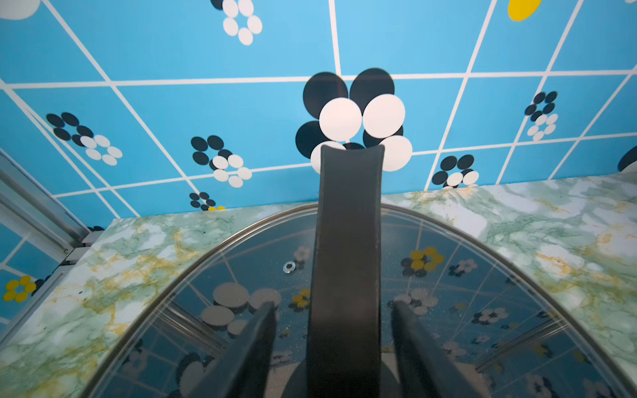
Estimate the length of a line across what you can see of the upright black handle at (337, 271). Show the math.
True size: about 2.7 cm
Opposite edges: (312, 271), (380, 272)
Size in the image = sqrt((380 - 312)^2 + (272 - 271)^2) = 68 px
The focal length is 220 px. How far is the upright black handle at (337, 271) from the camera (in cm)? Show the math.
Depth = focal length * true size / size in the image = 220 * 2.7 / 68 = 8.7 cm
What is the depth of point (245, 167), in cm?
32.3
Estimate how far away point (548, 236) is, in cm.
29.3
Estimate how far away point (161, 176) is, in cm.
32.0
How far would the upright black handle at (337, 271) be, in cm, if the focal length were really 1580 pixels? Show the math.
Depth = focal length * true size / size in the image = 1580 * 2.7 / 68 = 62.7 cm
